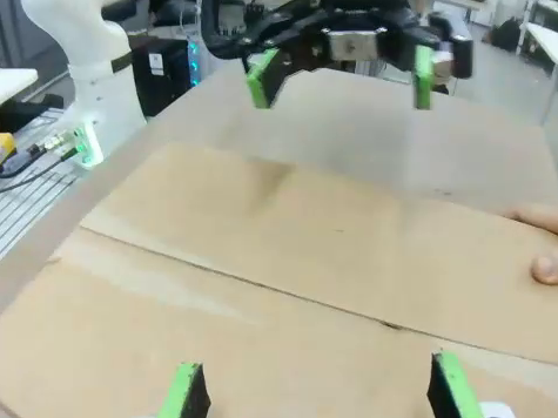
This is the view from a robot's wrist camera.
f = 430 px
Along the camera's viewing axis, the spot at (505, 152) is 0.516 meters out.
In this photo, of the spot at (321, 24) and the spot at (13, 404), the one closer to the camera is the spot at (13, 404).
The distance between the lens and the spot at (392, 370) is 0.183 meters.
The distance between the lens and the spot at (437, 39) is 0.226 meters.
